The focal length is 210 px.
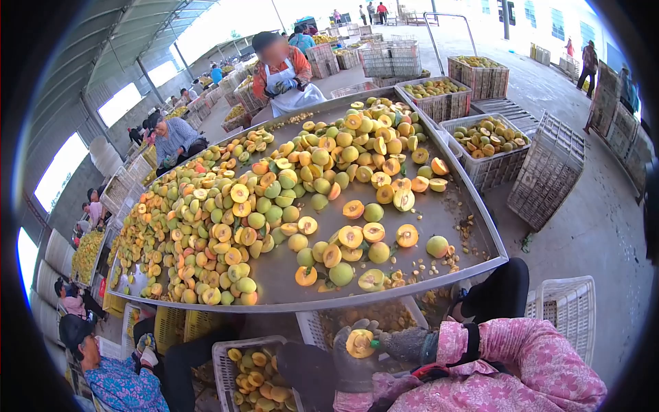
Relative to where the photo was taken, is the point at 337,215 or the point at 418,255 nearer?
the point at 418,255

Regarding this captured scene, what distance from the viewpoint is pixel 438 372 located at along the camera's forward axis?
0.306 m

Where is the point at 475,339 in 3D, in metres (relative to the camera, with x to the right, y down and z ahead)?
(0.227, 0.212, 0.252)

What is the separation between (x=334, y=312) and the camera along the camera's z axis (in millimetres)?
780

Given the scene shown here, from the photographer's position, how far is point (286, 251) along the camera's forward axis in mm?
652

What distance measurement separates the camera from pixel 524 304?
336 millimetres

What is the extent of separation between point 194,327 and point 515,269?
1.248 metres

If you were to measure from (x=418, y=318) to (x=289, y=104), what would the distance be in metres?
1.506

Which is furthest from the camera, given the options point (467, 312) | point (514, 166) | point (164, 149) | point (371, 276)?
point (164, 149)

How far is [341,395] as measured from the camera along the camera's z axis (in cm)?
27.4

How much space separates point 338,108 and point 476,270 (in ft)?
3.548

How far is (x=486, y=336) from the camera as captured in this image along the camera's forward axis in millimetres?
241

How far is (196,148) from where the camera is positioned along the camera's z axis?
4.780ft

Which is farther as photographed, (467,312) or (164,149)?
(164,149)

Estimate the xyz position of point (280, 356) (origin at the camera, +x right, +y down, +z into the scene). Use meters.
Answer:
(-0.158, 0.387, 0.460)

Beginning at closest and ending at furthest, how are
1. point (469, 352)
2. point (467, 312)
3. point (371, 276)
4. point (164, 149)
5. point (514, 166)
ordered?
point (469, 352), point (371, 276), point (467, 312), point (514, 166), point (164, 149)

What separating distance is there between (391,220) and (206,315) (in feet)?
3.310

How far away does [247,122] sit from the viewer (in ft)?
5.987

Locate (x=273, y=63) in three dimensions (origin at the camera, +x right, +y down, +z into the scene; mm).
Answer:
(-473, -1073, 1191)

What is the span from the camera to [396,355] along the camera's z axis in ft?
1.001

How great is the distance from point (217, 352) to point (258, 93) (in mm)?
1556

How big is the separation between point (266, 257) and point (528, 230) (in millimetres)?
1276
